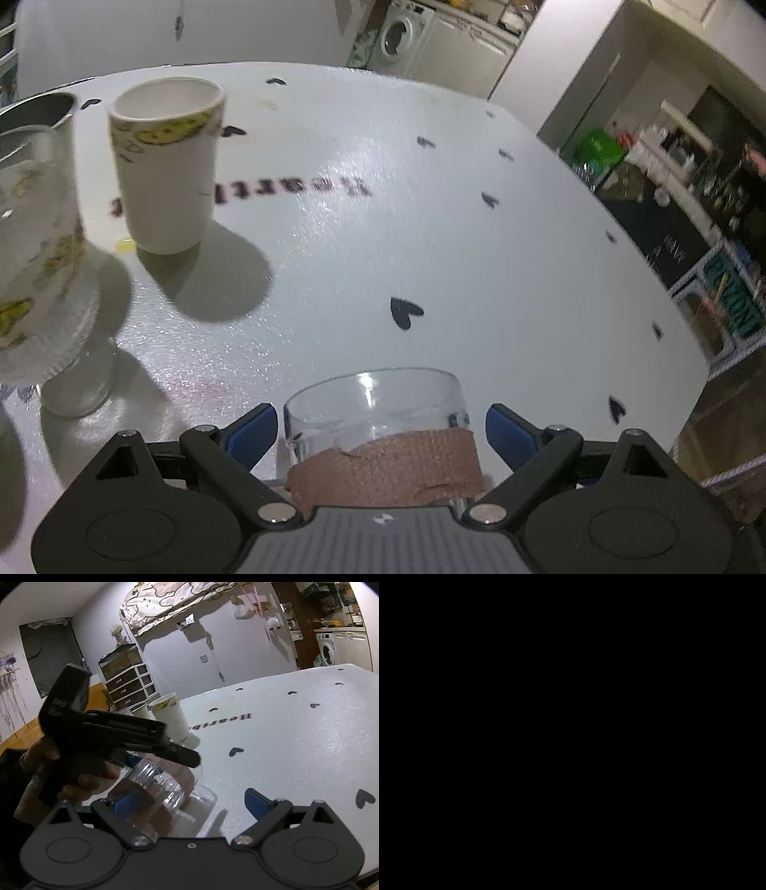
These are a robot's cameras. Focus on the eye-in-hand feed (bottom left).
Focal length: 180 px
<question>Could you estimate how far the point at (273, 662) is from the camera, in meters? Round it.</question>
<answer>1.04 meters</answer>
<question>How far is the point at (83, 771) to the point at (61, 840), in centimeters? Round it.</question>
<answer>13 centimeters</answer>
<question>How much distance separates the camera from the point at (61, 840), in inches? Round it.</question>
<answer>2 inches</answer>
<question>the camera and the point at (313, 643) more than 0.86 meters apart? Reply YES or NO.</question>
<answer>YES</answer>
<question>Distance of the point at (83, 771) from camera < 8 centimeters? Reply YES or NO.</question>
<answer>NO</answer>
